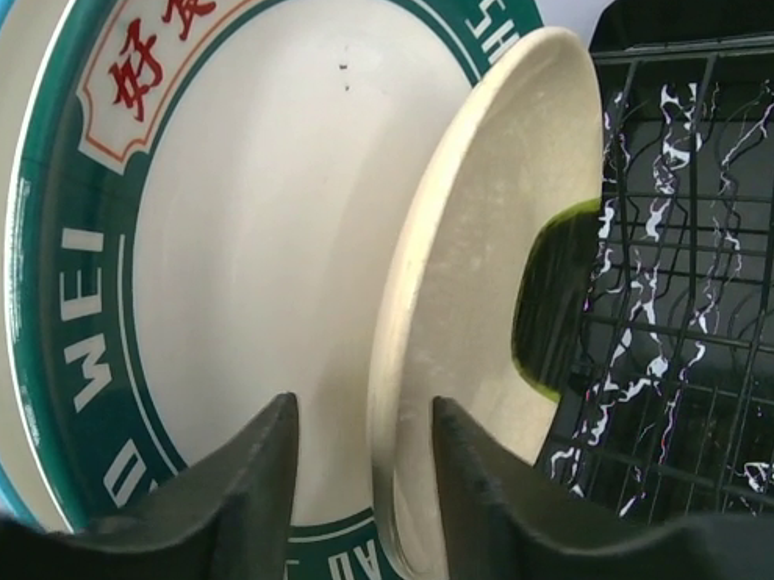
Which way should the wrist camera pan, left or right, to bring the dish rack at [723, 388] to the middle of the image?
Right

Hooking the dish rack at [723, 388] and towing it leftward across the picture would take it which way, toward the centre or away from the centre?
Toward the centre

